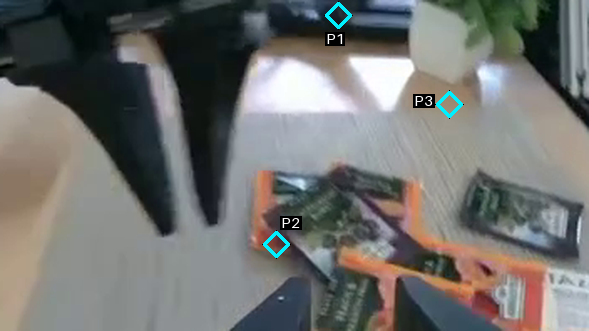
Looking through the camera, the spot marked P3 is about 48 centimeters away.
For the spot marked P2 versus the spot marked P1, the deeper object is the spot marked P1.
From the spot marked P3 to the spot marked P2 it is 24 centimeters.
